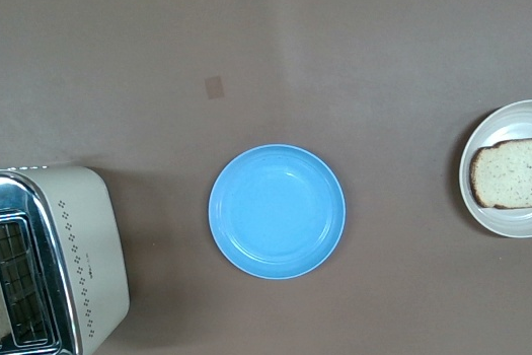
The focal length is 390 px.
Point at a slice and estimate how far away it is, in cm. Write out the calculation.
Position in the image: (518, 169)
Opposite edges: (516, 140), (521, 207)
Apparent size = √((521 - 516)² + (207 - 140)²) = 67 px
True size ≈ 9.8 cm
Distance = focal length × true size / apparent size = 390 × 9.8 / 67 = 57.0 cm
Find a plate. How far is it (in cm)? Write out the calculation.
Position in the image: (520, 222)
Opposite edges: (524, 100), (524, 236)
Apparent size = 236 - 100 = 136 px
True size ≈ 19.8 cm
Distance = focal length × true size / apparent size = 390 × 19.8 / 136 = 56.8 cm
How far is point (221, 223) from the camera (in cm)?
58.4
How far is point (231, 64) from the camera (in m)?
0.561
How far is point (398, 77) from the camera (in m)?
0.565
